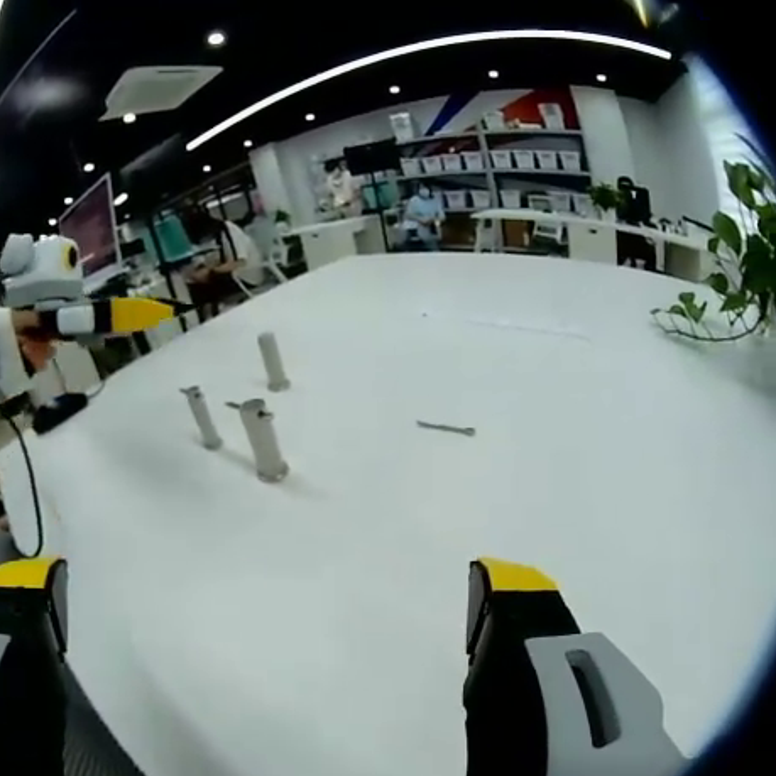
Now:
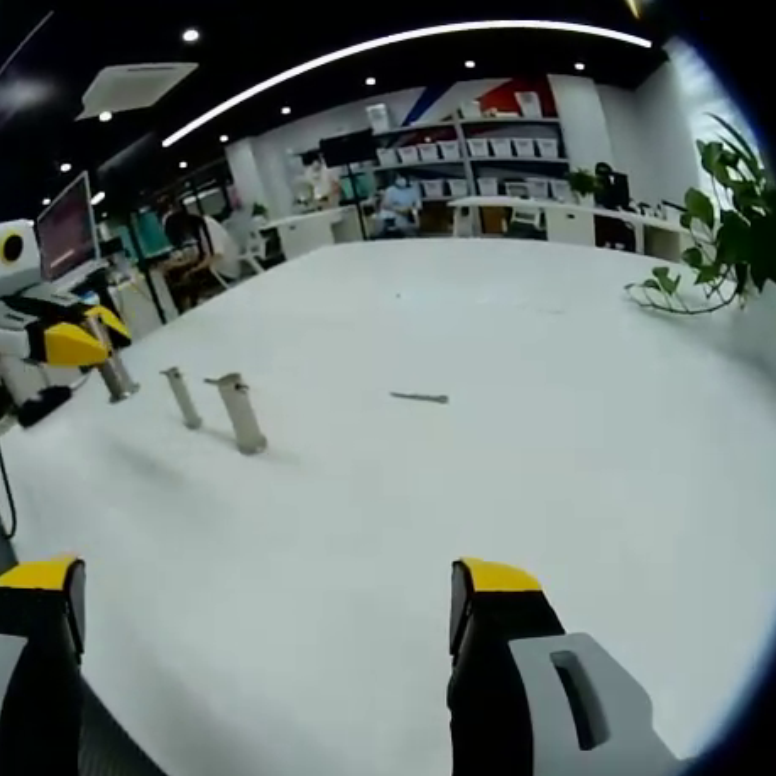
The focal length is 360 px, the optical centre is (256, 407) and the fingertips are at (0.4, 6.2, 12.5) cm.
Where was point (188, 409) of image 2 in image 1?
[208, 430]
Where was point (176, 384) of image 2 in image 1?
[196, 404]
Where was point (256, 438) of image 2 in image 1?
[277, 466]
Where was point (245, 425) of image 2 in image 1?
[267, 452]
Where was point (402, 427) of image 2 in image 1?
[425, 456]
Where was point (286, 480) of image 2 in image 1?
[307, 509]
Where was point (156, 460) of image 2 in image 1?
[173, 477]
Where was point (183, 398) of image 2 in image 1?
[202, 418]
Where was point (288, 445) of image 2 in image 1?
[309, 474]
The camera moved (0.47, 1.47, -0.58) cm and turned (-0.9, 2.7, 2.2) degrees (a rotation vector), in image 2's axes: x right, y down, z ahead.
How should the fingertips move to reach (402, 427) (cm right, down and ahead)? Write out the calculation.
In image 1: (425, 456)
Lens distortion: too large to triangulate
Estimated depth ≈ 26.3 cm
Right of the camera ≈ 11.3 cm
Down from the camera ≈ 1.6 cm
From the fingertips = (right, down, depth) - fingertips = (11.3, 1.6, 26.3) - (0.4, 6.2, 12.5) = (10.9, -4.6, 13.8) cm
Between the fingers? no
